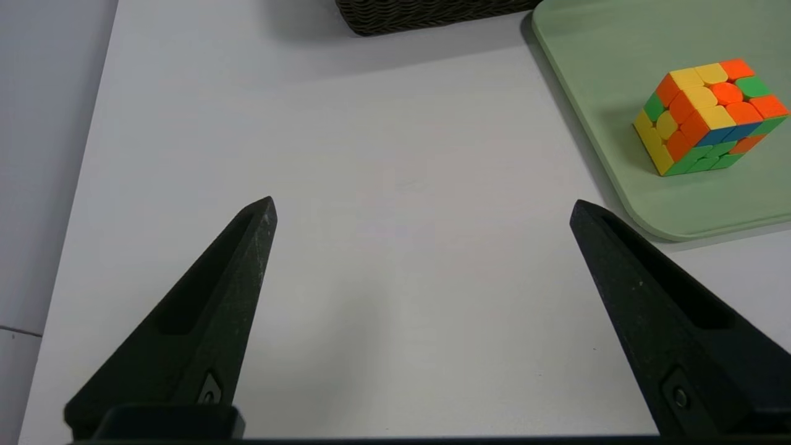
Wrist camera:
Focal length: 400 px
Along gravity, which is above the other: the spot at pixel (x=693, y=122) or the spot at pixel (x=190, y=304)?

the spot at pixel (x=190, y=304)

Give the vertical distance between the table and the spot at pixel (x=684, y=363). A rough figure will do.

183 mm

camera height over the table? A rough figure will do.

267 mm

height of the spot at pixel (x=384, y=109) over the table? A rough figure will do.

0 mm

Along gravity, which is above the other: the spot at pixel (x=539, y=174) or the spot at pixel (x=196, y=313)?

the spot at pixel (x=196, y=313)

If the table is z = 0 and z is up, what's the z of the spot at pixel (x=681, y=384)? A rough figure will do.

180 mm

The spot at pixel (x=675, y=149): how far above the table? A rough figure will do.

26 mm

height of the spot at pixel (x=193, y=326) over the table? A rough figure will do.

192 mm

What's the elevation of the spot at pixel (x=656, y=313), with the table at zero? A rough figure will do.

180 mm

